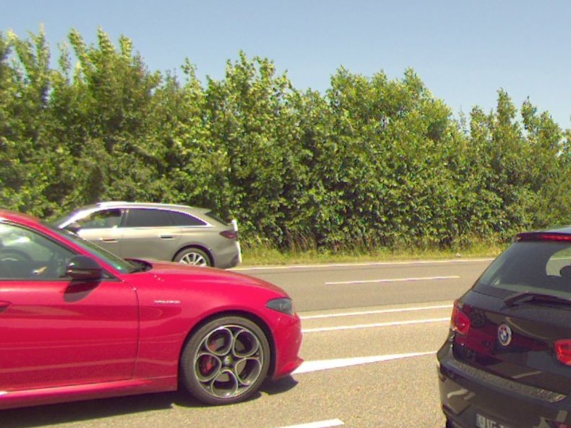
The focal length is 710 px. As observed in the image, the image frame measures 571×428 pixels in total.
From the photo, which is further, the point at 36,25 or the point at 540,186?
the point at 540,186

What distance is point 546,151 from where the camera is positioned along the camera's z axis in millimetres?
25275

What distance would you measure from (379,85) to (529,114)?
8.17 metres

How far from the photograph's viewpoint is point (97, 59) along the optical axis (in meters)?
20.4

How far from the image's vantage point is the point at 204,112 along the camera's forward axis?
22.9 m

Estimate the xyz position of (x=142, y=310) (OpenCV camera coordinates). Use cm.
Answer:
(-97, 65, 535)

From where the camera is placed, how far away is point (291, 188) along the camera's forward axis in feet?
71.3

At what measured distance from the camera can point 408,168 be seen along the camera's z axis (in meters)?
22.6

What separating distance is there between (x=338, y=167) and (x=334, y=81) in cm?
355

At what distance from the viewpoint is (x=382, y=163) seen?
2237 cm

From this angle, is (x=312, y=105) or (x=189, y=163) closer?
(x=189, y=163)

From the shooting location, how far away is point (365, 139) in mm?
22348

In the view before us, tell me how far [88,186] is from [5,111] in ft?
8.57

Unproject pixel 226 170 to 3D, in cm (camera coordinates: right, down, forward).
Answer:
(-163, -124, 2183)

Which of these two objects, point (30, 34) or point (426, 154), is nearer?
point (30, 34)

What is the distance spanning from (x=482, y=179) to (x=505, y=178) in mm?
1528

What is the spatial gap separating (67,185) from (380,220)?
28.8 ft

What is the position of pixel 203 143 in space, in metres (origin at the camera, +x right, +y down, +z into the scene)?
(-2.36, -2.06, 22.52)

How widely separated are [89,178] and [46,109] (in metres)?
2.06

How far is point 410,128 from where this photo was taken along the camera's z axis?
22915 millimetres

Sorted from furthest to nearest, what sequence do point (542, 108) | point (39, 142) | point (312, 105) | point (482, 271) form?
point (542, 108) → point (312, 105) → point (39, 142) → point (482, 271)

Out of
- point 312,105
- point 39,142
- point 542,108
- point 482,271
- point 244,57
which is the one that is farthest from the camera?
point 542,108

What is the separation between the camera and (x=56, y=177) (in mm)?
20291
